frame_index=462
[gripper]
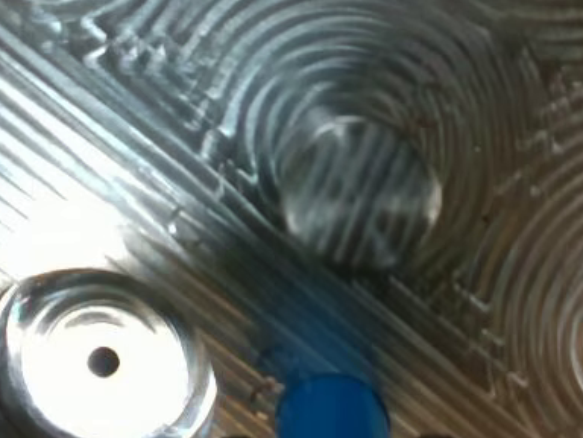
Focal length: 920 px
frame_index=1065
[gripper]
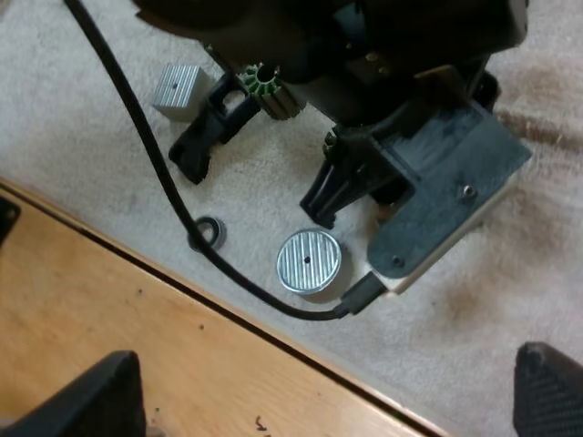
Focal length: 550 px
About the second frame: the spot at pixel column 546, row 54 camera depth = 397 mm
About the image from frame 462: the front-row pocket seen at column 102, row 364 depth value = 147 mm
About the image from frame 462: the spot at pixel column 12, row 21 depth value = 136 mm
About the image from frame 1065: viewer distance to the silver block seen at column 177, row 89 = 482 mm
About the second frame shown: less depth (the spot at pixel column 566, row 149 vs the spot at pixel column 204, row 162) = The spot at pixel column 566, row 149
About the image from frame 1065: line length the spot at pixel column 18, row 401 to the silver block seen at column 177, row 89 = 300 mm
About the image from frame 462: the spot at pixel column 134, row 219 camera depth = 142 mm
